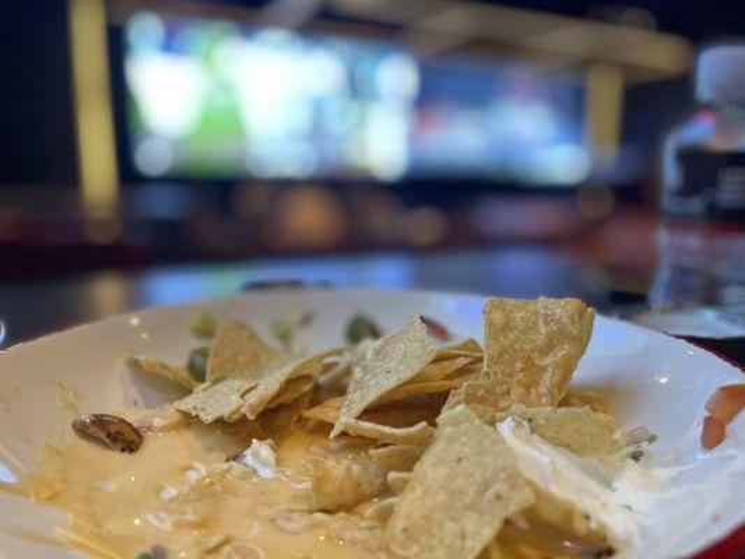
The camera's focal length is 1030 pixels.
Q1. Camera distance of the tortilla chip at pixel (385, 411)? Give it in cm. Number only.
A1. 41.6

